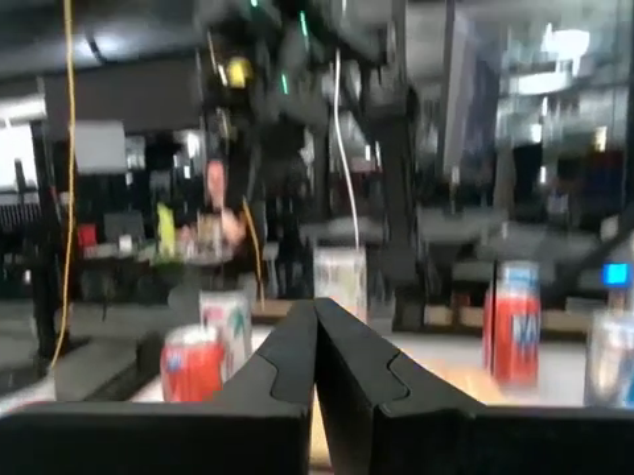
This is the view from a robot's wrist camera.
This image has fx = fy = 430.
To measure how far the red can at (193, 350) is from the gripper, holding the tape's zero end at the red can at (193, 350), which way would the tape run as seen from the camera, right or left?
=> right
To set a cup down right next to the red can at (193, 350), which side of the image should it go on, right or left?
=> left
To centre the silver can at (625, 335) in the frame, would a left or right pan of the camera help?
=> right
